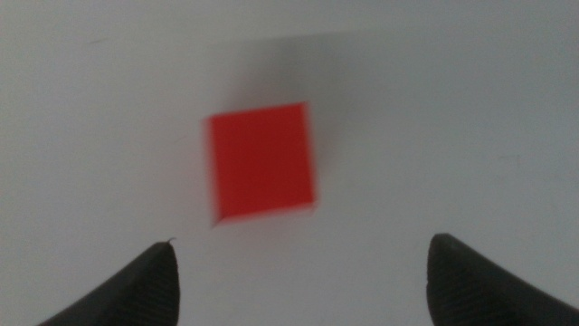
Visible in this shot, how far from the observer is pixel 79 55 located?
23.8 centimetres

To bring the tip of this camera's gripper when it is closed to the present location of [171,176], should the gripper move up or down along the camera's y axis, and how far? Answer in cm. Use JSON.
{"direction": "up", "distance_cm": 2.2}

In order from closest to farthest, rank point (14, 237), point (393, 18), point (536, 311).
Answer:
point (536, 311) → point (14, 237) → point (393, 18)

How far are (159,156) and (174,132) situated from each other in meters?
0.016

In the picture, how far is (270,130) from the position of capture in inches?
7.85

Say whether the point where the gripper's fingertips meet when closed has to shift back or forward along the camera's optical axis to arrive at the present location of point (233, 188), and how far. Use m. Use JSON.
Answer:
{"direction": "forward", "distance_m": 0.078}

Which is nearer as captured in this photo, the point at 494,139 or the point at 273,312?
the point at 273,312

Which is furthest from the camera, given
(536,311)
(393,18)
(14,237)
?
(393,18)

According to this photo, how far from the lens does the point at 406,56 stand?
0.857ft

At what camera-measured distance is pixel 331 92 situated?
0.834 feet

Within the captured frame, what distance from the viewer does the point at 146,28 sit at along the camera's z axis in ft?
0.798

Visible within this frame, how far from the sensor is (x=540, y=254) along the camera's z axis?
0.264m

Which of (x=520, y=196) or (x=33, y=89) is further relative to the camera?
(x=520, y=196)

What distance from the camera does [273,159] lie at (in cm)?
19.9

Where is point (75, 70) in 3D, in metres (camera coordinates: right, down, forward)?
(-0.126, -0.055, 0.238)

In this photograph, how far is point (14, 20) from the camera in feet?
0.772

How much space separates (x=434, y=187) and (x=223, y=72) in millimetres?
149

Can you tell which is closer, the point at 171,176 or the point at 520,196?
the point at 171,176

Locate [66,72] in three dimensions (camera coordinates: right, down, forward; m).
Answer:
(-0.131, -0.053, 0.237)

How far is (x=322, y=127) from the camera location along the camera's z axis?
25.2 cm

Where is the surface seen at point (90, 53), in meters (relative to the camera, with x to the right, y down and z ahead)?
(-0.118, -0.065, 0.239)

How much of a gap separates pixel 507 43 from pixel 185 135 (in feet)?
0.705

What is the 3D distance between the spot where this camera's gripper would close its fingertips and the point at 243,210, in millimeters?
84

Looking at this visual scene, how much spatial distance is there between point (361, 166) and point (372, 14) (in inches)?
3.79

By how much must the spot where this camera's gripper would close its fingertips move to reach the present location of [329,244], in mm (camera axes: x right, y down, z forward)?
(18, 20, 130)

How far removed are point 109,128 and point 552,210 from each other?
0.280 meters

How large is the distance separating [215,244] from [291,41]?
0.131m
